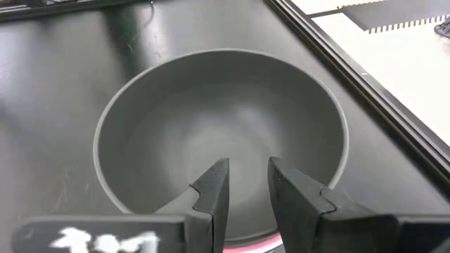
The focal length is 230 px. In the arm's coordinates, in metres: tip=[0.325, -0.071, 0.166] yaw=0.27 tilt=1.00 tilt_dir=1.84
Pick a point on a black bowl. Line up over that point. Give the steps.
Black bowl: at (223, 102)
Where the gripper would land: (234, 240)
Error right in the image ≈ -0.012 m
Error up in the image ≈ 0.082 m
Image right, in the arm's axes = (cos(yaw), sin(yaw)) = (cos(0.27), sin(0.27)) = (0.964, 0.267)
Image up, in the arm's axes = (-sin(yaw), cos(yaw)) = (-0.267, 0.964)
Move = error right * image right + error up * image up = -0.012 * (0.964, 0.267) + 0.082 * (-0.267, 0.964) = (-0.033, 0.076) m
Goal = tip + move = (0.325, -0.071) + (-0.033, 0.076) = (0.292, 0.005) m
Distance to move = sqrt((-0.033)^2 + 0.076^2) = 0.083 m
Lined up before moving (within 0.02 m)? 0.083 >= 0.02, so no
